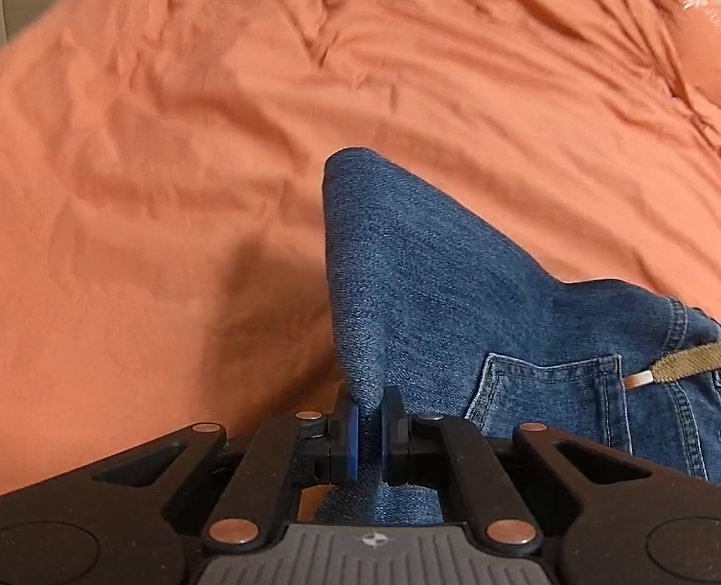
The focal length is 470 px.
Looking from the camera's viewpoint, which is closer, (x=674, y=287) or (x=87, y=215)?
(x=87, y=215)

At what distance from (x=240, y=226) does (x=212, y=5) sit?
301 mm

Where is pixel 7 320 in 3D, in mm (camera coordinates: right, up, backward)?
(-177, -15, -189)

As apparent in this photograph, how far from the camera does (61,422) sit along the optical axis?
177mm

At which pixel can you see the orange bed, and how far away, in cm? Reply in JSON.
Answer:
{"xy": [182, 112], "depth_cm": 30.7}

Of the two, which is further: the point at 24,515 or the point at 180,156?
the point at 180,156

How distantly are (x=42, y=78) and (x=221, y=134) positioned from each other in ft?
0.55

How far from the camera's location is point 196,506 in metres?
0.08

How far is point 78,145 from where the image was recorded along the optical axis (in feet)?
0.86

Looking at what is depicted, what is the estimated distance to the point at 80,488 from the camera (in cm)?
6.5

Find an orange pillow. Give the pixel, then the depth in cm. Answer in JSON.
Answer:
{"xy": [720, 49], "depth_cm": 82.9}

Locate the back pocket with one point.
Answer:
(549,397)

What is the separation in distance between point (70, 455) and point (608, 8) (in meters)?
1.03

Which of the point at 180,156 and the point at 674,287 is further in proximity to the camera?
the point at 674,287

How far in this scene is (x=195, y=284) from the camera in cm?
24.1

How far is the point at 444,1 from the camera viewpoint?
0.58 meters

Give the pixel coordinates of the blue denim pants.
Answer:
[435, 289]

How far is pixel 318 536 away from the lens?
0.200ft

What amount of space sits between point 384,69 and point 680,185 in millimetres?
460

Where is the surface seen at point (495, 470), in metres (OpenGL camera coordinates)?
(0.024, -0.032, -0.079)

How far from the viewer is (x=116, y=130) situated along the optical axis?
28.1 centimetres
